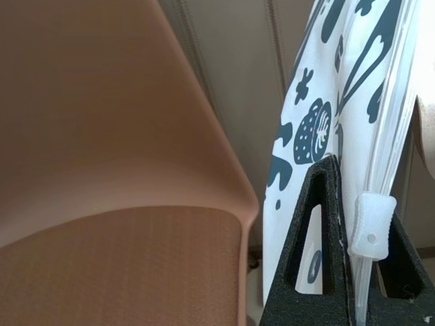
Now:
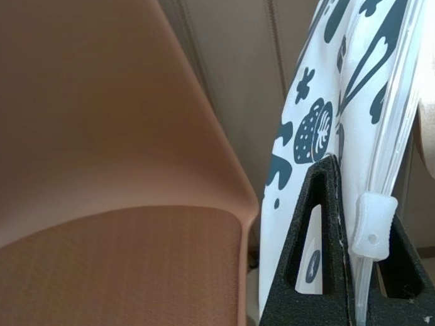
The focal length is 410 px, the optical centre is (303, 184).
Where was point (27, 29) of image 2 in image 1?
[27, 30]
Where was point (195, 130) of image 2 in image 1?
[195, 130]
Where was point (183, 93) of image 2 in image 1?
[183, 93]
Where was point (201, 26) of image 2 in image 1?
[201, 27]
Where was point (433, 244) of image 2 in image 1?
[433, 244]
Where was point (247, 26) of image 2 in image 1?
[248, 26]
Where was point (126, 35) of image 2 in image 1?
[126, 35]
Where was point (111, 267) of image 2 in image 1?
[111, 267]
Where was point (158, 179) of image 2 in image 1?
[158, 179]
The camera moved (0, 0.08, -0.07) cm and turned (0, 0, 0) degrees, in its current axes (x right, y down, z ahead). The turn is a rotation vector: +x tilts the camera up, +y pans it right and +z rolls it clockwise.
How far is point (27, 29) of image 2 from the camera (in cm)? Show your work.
Match in image 1: (27, 30)
Lens distortion: small
Corrected for the turn = (27, 30) rotated by (0, 0, 0) degrees = (27, 30)
Parallax in y = 30 − 29 = 1 px, too small to triangulate
Estimated depth ≈ 49.0 cm
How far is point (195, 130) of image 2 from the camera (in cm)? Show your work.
Match in image 1: (195, 130)
Lens distortion: small
Corrected for the turn = (195, 130) rotated by (0, 0, 0) degrees = (195, 130)
Parallax in x = 195 − 195 = 0 px, too small to triangulate
Estimated depth ≈ 60.3 cm
